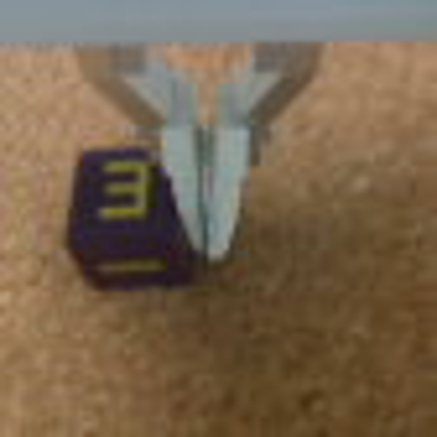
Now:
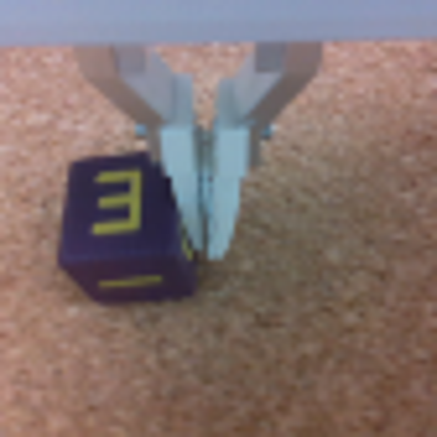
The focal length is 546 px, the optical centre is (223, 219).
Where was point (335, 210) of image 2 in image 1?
[25, 200]
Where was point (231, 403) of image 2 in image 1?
out of view
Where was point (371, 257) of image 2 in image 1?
[43, 242]
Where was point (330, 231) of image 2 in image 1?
[14, 219]
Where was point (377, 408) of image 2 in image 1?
[2, 377]
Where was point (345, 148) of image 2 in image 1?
[53, 144]
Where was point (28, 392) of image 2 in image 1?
out of view
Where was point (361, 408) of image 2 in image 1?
out of view
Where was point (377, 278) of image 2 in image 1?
[42, 261]
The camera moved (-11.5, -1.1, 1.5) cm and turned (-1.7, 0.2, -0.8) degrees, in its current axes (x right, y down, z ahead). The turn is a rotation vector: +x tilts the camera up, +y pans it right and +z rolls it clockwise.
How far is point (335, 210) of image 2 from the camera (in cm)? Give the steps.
Same point in image 1: (25, 200)
Lens distortion: small
Corrected for the turn = (25, 200) rotated by (1.7, -0.2, 0.8) degrees = (23, 181)
Parallax in x = 23 − 335 = -312 px
Pixels from centre = 23 − 223 = -200 px
Depth = (focal length × move right − pixels from centre × move ahead) / parallax = (546 × (-11.5) − (-200) × 1.5) / (-312) = (-6279 − (-300)) / (-312) = -5979 / (-312) = 19.2 cm
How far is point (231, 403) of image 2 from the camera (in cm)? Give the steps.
Same point in image 1: out of view, so can't triangulate
Depth ≈ 16.4 cm
